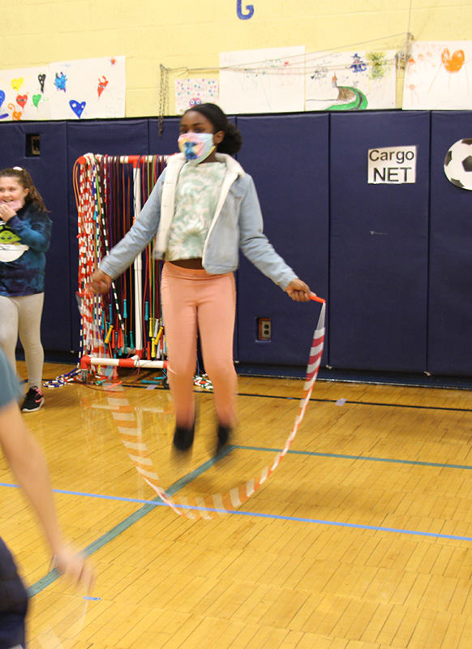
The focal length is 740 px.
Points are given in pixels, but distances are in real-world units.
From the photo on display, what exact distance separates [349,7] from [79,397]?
339 centimetres

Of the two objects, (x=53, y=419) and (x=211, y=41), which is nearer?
(x=53, y=419)

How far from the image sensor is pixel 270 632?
2174 mm

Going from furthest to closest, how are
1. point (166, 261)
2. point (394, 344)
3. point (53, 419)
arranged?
point (394, 344) > point (53, 419) > point (166, 261)

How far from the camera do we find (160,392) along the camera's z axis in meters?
5.31

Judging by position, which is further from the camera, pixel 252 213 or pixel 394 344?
pixel 394 344

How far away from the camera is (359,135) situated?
5332mm

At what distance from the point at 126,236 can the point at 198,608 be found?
1519 mm

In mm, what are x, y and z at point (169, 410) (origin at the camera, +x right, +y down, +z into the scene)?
(-430, 562, 4812)

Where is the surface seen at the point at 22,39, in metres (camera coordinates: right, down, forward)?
(-1.77, -2.37, 6.14)

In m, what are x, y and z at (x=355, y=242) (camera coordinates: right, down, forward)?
(0.88, -0.60, 5.43)

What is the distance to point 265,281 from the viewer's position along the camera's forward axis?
5.66 meters

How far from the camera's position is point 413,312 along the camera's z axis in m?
5.38

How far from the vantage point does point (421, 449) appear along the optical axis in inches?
156

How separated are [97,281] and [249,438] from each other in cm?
158

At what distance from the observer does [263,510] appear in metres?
3.13

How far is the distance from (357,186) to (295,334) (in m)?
1.19

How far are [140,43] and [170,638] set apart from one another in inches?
192

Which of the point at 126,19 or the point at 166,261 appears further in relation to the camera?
the point at 126,19

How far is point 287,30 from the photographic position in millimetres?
5496

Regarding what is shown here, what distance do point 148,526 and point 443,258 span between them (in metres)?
3.21

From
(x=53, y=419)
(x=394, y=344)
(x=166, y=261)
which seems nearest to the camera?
(x=166, y=261)

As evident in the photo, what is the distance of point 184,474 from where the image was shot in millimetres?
3527
